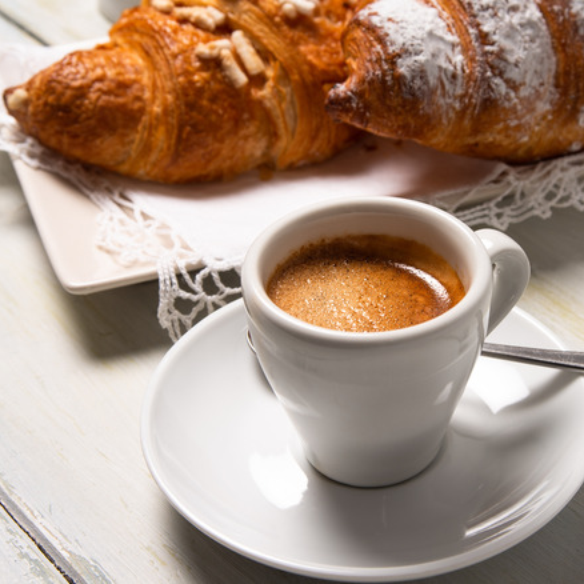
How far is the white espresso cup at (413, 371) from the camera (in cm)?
62.5
